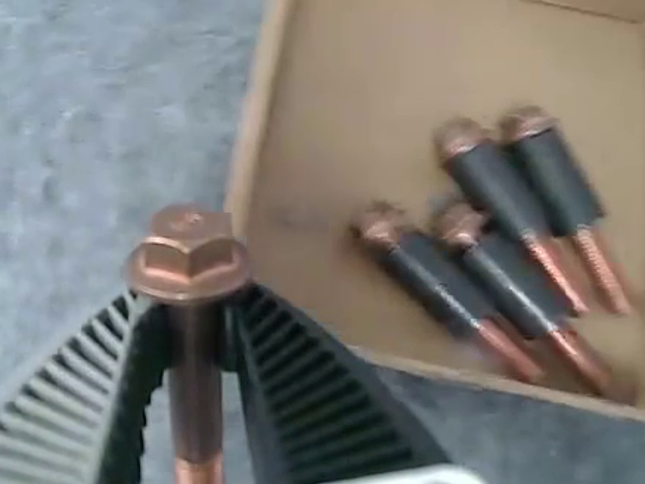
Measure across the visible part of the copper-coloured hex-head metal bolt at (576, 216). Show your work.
Actual size ≈ 8.4 cm
Endpoints: (518, 108), (628, 312)
Size in pixels = √((628 - 518)² + (312 - 108)²) = 232 px
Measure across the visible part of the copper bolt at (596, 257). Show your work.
Actual size ≈ 3.5 cm
Endpoints: (581, 227), (624, 314)
Size in pixels = √((624 - 581)² + (314 - 227)²) = 97 px
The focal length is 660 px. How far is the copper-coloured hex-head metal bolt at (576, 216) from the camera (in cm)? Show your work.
Distance from the camera = focal length · actual size / size in pixels = 660 · 8.4 / 232 = 23.9 cm
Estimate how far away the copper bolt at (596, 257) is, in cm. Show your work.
Distance from the camera = focal length · actual size / size in pixels = 660 · 3.5 / 97 = 23.8 cm
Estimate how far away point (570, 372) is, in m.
0.230
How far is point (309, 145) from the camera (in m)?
0.253
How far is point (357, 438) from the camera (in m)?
0.089
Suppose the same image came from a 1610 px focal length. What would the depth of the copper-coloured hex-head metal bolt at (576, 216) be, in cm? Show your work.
Distance from the camera = focal length · actual size / size in pixels = 1610 · 8.4 / 232 = 58.3 cm
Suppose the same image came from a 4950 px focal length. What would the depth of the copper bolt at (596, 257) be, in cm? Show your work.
Distance from the camera = focal length · actual size / size in pixels = 4950 · 3.5 / 97 = 178.6 cm
